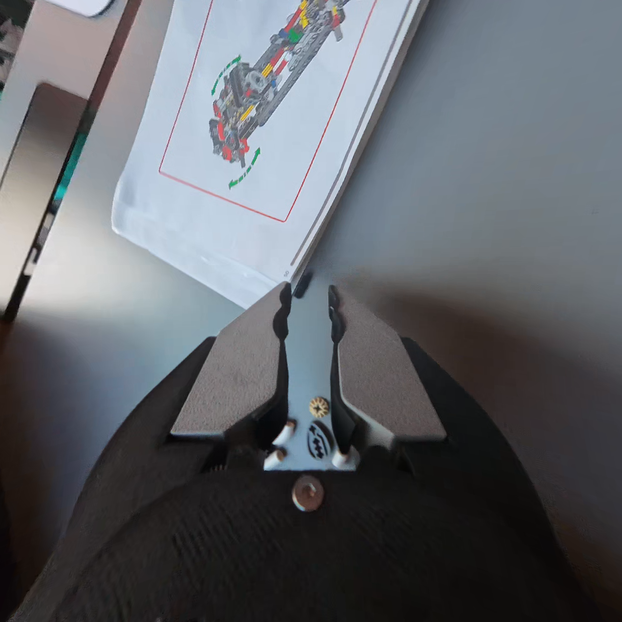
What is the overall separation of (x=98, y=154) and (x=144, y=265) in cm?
13.0

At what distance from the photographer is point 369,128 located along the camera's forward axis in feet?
0.54

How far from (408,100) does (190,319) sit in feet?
0.71

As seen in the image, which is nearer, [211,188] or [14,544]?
[211,188]

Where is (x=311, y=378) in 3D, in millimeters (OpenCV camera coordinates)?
(1, 45, 176)

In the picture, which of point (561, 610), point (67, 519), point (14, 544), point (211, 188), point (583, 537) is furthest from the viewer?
point (14, 544)

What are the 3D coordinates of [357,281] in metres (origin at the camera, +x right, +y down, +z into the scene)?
(0.030, -0.019, 0.169)

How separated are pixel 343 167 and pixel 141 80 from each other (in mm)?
231

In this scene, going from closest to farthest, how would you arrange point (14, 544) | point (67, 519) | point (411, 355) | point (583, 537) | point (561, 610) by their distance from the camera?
1. point (561, 610)
2. point (411, 355)
3. point (583, 537)
4. point (67, 519)
5. point (14, 544)

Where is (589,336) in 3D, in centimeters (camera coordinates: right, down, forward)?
(14.0, 1.3, 13.1)

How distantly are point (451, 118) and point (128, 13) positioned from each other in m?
0.33

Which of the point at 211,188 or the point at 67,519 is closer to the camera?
the point at 211,188

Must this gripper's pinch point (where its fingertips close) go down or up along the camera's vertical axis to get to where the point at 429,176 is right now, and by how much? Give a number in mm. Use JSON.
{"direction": "up", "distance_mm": 67}

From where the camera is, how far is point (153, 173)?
0.720ft

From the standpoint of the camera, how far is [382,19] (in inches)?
5.88

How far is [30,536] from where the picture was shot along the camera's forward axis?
0.26 meters

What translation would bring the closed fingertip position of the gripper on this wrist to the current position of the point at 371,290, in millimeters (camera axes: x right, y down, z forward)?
(39, 2, 14)

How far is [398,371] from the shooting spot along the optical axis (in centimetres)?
8.1

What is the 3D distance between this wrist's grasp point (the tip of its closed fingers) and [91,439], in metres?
0.25

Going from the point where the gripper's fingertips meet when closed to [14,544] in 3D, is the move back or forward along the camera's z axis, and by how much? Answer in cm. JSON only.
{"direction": "forward", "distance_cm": 11.0}

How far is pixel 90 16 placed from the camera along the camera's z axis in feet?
0.86

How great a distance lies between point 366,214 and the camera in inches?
6.67

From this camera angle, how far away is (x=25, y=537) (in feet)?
0.85

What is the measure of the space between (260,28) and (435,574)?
290 millimetres

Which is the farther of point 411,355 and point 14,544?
point 14,544

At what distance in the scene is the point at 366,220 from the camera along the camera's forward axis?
169 mm

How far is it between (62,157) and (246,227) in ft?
0.81
